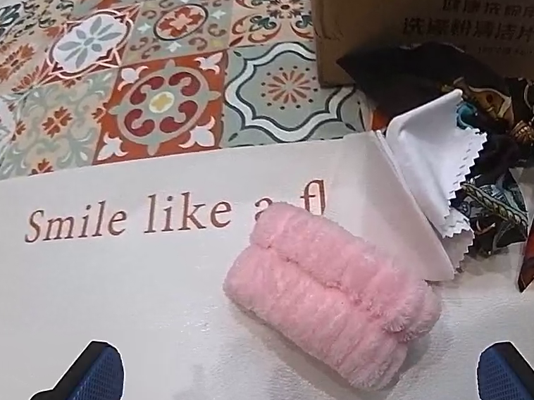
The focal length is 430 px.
closer to viewer the pink fluffy cloth at <311, 279> vs the tiled floral runner at <177, 54>:
The pink fluffy cloth
the pink fluffy cloth at <311, 279> physical width:
5.4 cm
length of the pink fluffy cloth at <311, 279>:
8.8 cm
Distance (the pink fluffy cloth at <311, 279>, the tiled floral runner at <177, 54>):
23.3 cm
